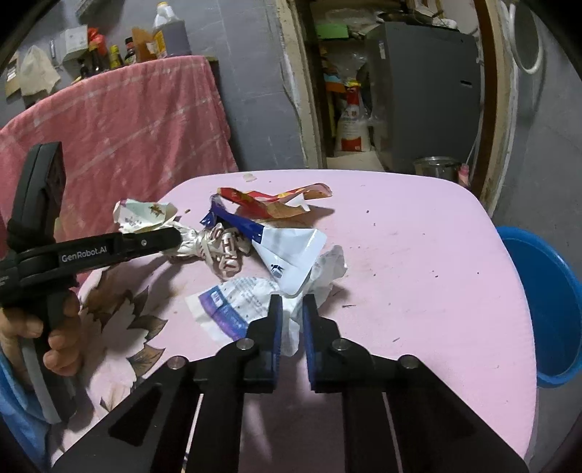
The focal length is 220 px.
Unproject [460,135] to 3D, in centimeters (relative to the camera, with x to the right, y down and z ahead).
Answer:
(84.8, -52.7, 76.2)

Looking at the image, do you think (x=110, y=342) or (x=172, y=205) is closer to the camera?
(x=110, y=342)

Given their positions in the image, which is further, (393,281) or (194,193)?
(194,193)

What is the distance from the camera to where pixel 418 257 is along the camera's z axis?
0.495 feet

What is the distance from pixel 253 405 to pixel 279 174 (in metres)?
0.26

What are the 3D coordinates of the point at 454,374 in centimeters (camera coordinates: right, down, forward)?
(9.3, 7.4, 8.2)

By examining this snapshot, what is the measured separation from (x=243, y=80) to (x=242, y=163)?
0.30 metres

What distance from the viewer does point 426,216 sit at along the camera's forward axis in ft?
0.59

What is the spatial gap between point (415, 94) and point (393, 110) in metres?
0.14

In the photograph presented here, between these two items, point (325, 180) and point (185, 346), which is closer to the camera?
point (185, 346)

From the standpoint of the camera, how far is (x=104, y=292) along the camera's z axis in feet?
0.58

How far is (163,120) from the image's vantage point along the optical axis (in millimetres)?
345

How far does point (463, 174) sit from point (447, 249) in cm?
90.5

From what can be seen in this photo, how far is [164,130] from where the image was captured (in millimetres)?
351

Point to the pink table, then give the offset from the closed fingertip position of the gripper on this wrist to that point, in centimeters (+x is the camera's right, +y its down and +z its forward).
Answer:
(418, 254), offset (9.9, -2.7, 2.3)

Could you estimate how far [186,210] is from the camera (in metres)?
0.26

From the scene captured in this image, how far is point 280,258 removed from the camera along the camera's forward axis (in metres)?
0.13

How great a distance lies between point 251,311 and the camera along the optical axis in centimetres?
12.9
